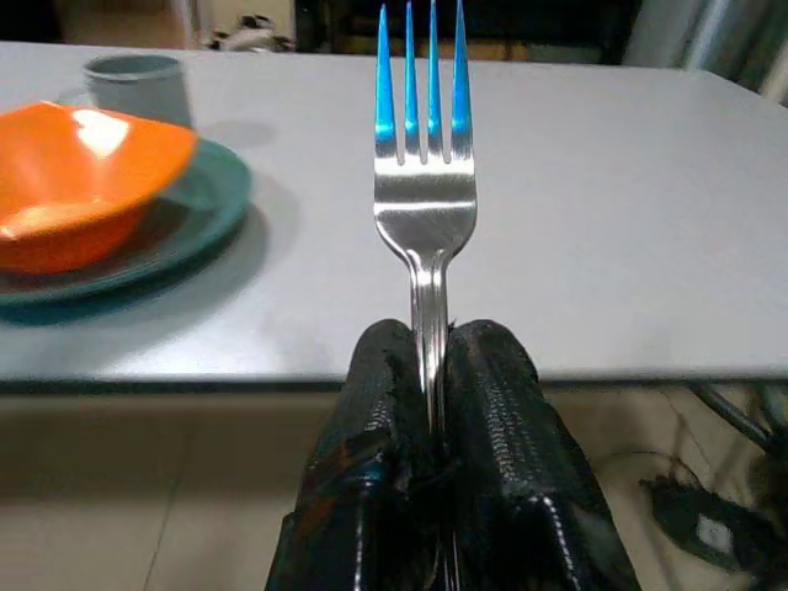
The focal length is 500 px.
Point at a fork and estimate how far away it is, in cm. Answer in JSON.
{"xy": [425, 193], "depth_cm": 11.7}
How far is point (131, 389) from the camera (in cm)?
23.7
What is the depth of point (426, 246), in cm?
10.9
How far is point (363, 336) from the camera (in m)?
0.103
